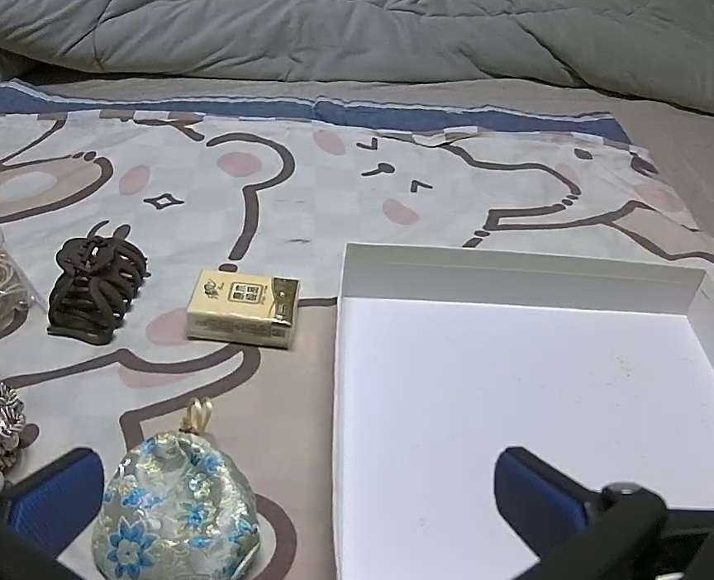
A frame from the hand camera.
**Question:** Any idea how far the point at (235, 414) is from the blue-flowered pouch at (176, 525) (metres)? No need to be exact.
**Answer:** 0.10

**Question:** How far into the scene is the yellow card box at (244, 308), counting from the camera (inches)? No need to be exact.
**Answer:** 17

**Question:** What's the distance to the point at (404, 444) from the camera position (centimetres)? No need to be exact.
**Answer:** 37

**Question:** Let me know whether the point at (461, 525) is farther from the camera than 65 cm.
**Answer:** No.

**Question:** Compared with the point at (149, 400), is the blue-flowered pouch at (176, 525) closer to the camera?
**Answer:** Yes.

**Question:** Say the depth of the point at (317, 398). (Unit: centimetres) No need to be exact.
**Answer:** 40

